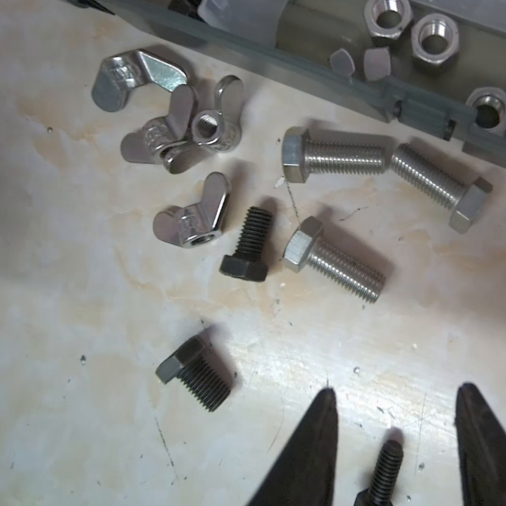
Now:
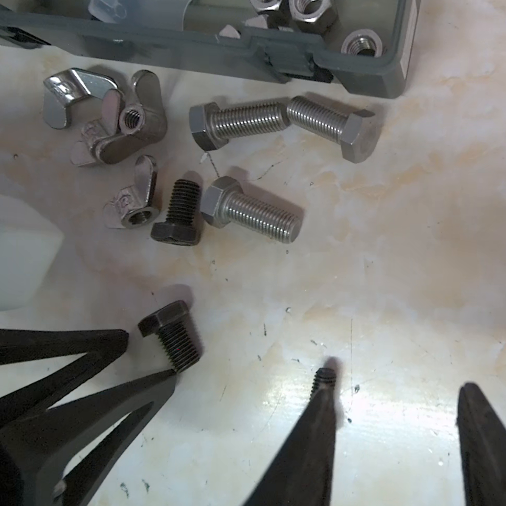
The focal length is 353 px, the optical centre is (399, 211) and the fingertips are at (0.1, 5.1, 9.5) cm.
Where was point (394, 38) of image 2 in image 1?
out of view
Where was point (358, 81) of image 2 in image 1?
[493, 157]
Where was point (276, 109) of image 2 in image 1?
[379, 153]
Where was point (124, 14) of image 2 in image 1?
[229, 15]
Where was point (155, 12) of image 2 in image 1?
[252, 8]
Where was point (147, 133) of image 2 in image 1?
[220, 144]
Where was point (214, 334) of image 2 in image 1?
[269, 379]
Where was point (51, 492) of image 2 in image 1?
out of view
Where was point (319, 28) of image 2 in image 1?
[439, 70]
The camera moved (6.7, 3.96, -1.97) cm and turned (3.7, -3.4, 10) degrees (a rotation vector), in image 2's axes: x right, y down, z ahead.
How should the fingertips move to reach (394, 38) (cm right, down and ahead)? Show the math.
Match in image 1: out of view, so can't triangulate
Depth ≈ 15.3 cm
Right of the camera ≈ -0.2 cm
Down from the camera ≈ -7.0 cm
From the fingertips = (right, down, depth) - fingertips = (-0.2, -7.0, 15.3) - (0.1, 5.1, 9.5) = (-0.3, -12.1, 5.8) cm
Between the fingers? no
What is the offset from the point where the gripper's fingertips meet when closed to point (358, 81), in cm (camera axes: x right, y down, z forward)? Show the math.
Match in image 1: (493, 157)
Lens distortion: small
Without the rotation = (493, 157) rotated by (-3.7, 3.4, -10) degrees = (506, 162)
Disparity in x = 506 - 358 = 148 px
Pixels from centre = 506 - 399 = 107 px
Depth = (focal length × move right - pixels from centre × move ahead) / disparity = (353 × 6.7 - 107 × (-1.97)) / 148 = (2365.1 - (-210.79)) / 148 = 2575.89 / 148 = 17.4 cm
Right of the camera ≈ -2.0 cm
Down from the camera ≈ -6.0 cm
From the fingertips = (right, down, depth) - fingertips = (-2.0, -6.0, 17.4) - (0.1, 5.1, 9.5) = (-2.1, -11.1, 7.9) cm
Between the fingers? no
